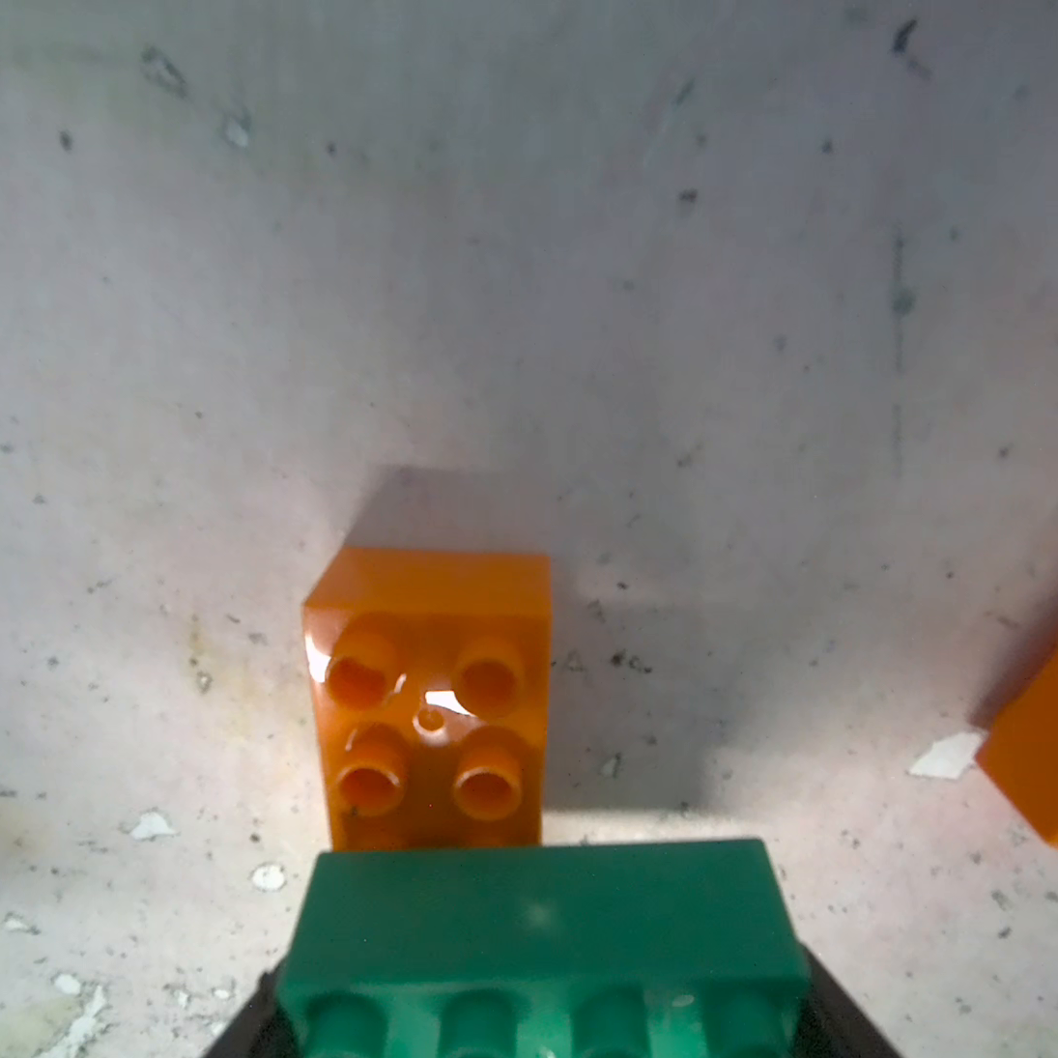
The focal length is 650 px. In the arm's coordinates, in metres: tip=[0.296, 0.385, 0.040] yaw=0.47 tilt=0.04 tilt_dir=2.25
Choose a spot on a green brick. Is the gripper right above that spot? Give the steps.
Green brick: at (547, 924)
Going straight down, the gripper lands at: (533, 971)
Offset right in the picture ~ 0.002 m
Offset up in the picture ~ 0.019 m
Picture right, in the arm's axes = (cos(yaw), sin(yaw)) = (cos(0.47), sin(0.47)) = (0.892, 0.453)
Picture up, in the arm's axes = (-sin(yaw), cos(yaw)) = (-0.453, 0.892)
Move = offset right * picture right + offset up * picture up = 0.002 * (0.892, 0.453) + 0.019 * (-0.453, 0.892) = (-0.007, 0.018) m
Target = tip + move = (0.296, 0.385) + (-0.007, 0.018) = (0.289, 0.403) m
Distance to move = sqrt((-0.007)**2 + 0.018**2) = 0.019 m
Lined up (within 0.02 m)? 0.019 < 0.02, so yes
